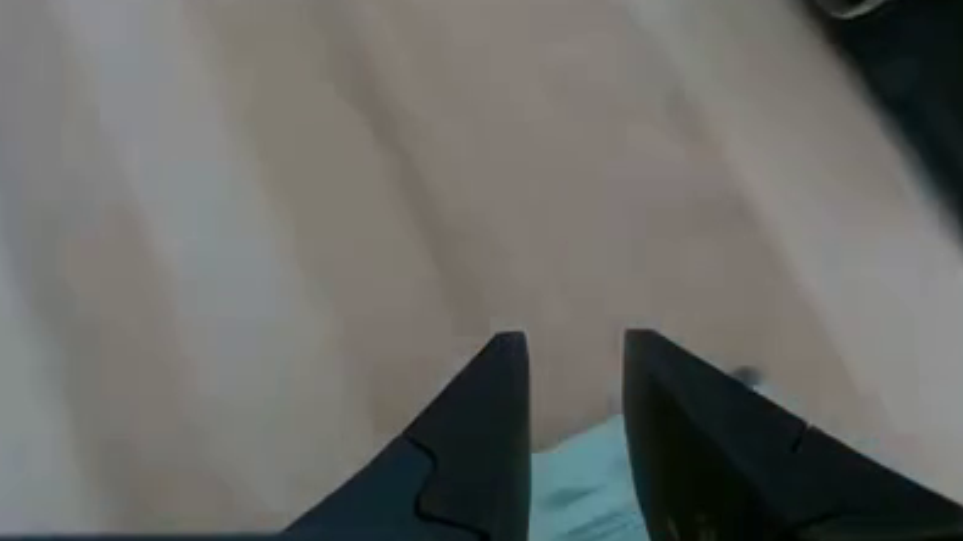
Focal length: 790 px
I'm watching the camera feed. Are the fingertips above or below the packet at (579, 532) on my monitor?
above
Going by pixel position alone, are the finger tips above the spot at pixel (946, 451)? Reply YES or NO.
YES
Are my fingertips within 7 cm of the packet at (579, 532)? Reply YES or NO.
YES
